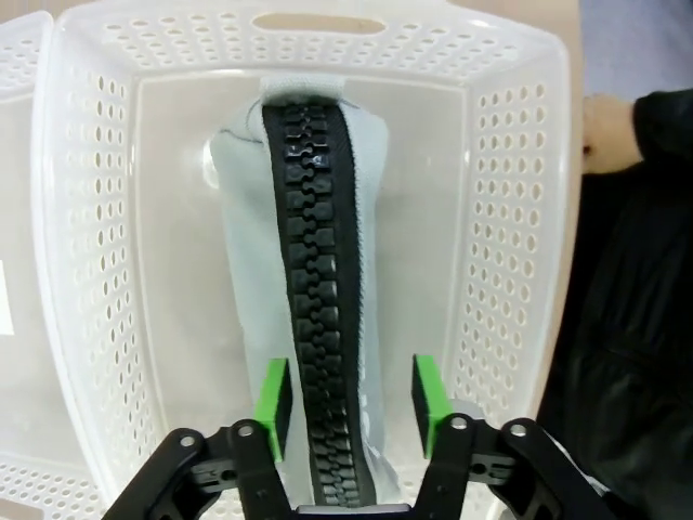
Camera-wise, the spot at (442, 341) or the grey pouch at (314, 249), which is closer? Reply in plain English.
Looking at the spot at (442, 341) and the grey pouch at (314, 249), the camera sits closer to the grey pouch at (314, 249).
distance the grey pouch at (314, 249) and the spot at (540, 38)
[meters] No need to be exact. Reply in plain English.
A straight line from the grey pouch at (314, 249) to the spot at (540, 38) would be 0.13 meters long.
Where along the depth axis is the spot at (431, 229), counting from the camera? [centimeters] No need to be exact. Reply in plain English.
From where the picture was taken, the spot at (431, 229) is about 22 centimeters away.
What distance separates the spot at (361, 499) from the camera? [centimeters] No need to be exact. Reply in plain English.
Measured from the camera, the spot at (361, 499) is 14 centimeters away.
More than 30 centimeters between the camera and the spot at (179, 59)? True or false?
false
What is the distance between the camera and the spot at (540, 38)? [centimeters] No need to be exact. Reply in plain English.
The estimated depth of the spot at (540, 38) from the camera is 13 centimeters.
